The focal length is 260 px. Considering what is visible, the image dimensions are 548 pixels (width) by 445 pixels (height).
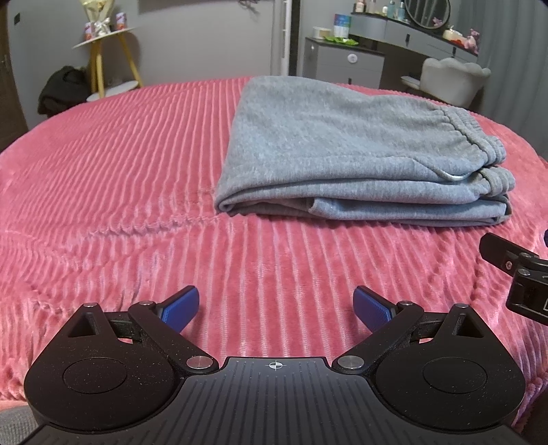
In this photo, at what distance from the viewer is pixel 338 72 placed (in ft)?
4.246

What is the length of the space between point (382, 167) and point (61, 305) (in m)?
0.306

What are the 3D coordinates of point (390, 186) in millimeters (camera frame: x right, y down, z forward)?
(100, -35, 206)

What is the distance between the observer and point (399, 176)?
20.4 cm

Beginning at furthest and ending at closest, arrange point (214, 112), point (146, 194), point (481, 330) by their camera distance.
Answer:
point (214, 112) > point (146, 194) > point (481, 330)

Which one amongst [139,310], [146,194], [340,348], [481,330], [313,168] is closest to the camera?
[481,330]

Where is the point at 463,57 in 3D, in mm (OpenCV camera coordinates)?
(1343, -1215, 1138)

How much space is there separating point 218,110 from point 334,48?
4.031ft

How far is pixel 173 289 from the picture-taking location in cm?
18.4

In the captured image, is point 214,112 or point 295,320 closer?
point 295,320

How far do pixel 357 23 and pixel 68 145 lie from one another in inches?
69.14

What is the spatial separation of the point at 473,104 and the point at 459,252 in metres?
1.914

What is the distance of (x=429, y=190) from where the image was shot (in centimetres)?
20.4

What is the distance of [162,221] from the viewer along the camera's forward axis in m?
0.227

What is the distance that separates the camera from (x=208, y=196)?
0.252m

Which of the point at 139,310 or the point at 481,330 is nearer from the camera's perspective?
the point at 481,330

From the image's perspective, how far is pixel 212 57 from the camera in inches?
60.75

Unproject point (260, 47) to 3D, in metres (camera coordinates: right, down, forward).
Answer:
(-0.107, -1.302, 1.527)

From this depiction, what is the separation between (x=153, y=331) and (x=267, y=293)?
11.6cm

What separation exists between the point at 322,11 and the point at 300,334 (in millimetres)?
1959

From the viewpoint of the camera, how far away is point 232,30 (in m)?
1.418

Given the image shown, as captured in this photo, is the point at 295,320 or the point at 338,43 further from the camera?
the point at 338,43

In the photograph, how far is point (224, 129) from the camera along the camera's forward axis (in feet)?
1.154
